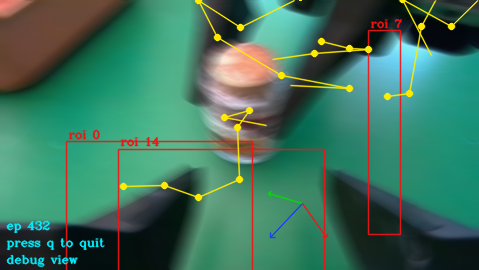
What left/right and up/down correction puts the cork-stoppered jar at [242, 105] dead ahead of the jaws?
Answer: 0.010m left and 0.034m up
